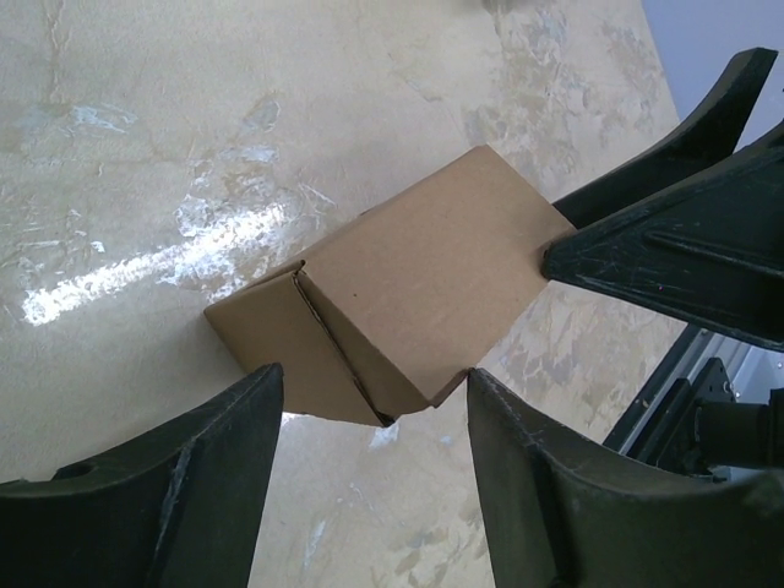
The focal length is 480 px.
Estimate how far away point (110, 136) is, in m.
0.209
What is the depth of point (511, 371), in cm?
34.8
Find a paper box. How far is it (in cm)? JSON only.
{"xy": [404, 295], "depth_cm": 15.1}
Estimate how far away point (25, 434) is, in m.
0.180
